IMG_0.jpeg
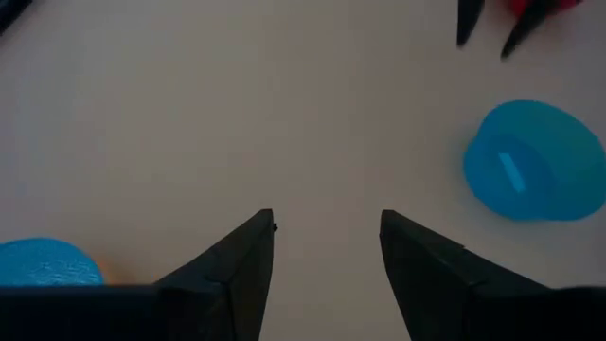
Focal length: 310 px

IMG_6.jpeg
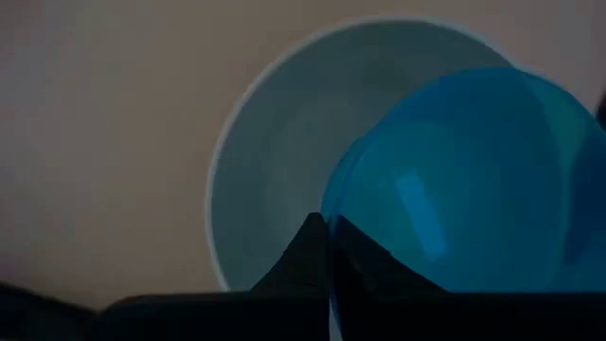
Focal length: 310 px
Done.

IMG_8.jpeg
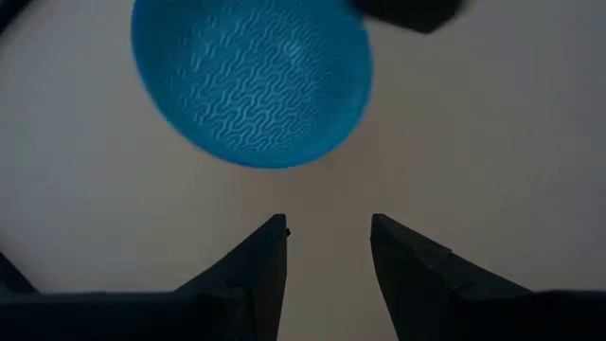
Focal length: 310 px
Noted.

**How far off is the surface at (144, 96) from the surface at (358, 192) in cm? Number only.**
22.1

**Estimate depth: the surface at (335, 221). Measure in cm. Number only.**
24.6

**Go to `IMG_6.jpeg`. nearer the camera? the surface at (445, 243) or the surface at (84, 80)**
surface at (445, 243)

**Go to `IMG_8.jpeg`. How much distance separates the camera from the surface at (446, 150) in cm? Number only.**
24.3

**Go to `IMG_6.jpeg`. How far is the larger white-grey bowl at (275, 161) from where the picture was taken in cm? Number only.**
20.3

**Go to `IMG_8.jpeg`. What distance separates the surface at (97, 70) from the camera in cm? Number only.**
30.5

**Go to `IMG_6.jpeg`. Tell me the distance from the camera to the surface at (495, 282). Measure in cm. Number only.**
13.6

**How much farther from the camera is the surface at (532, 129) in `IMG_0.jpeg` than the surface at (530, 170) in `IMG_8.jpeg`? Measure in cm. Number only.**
9.6

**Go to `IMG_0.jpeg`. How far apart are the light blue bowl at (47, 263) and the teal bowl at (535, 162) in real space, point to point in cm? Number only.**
45.8

